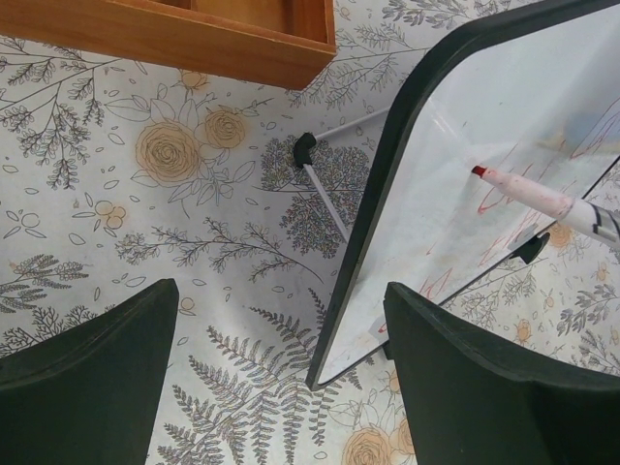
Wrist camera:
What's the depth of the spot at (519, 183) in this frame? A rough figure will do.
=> Around 14cm.
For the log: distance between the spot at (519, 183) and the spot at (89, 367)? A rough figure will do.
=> roughly 14cm
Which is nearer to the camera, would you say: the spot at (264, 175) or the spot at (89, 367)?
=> The spot at (89, 367) is in front.
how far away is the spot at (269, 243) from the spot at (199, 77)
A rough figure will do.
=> Roughly 12cm in a straight line.
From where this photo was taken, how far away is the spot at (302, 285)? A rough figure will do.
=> It's 28cm away.
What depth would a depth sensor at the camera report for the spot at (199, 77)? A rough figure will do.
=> Depth: 27cm.
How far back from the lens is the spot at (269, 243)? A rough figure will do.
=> 27cm or so.
